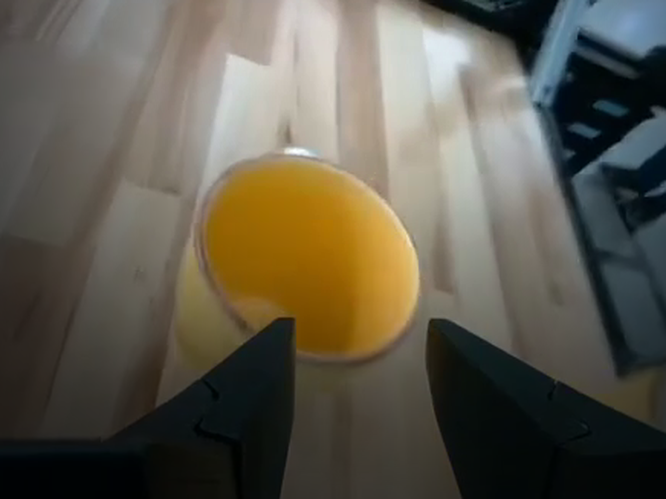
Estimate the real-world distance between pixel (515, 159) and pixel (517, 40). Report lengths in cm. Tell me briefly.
~23.5 cm
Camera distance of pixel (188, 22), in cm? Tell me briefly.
Roughly 39.2 cm from the viewpoint.
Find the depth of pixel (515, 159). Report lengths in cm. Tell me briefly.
Maybe 48.5 cm.
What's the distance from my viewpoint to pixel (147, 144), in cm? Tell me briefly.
About 31.4 cm.
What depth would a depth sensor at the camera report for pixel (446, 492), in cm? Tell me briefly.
About 27.9 cm from the camera.
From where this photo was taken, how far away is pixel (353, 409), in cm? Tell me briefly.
Roughly 28.0 cm from the viewpoint.
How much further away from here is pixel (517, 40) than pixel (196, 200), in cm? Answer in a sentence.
The gap is 32.2 cm.
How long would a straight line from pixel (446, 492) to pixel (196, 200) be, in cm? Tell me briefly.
Estimated: 22.7 cm.
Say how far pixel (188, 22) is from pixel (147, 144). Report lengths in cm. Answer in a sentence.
I get 13.8 cm.
